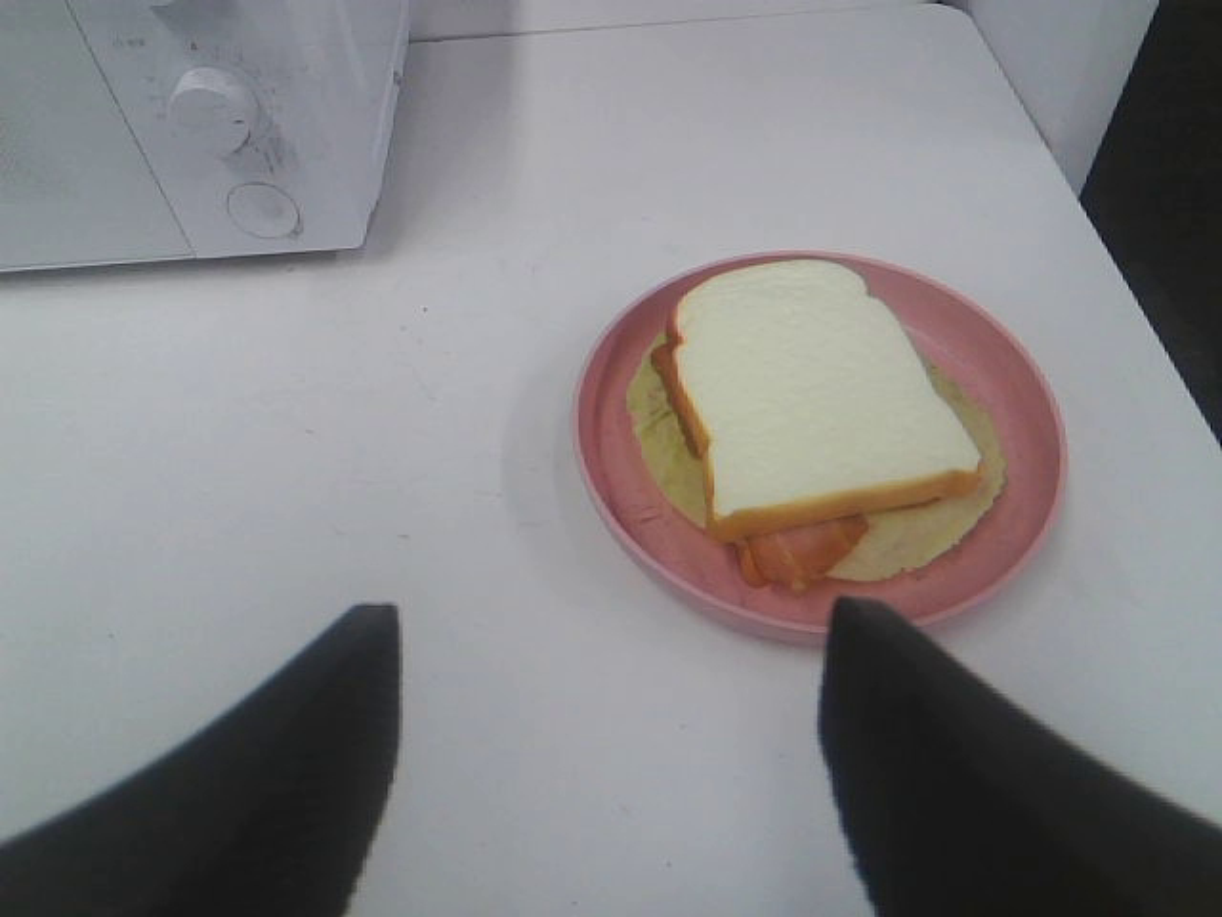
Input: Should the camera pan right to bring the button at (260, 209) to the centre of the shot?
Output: No
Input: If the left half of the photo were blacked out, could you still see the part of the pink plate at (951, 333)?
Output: Yes
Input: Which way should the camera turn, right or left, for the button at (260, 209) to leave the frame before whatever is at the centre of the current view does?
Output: Right
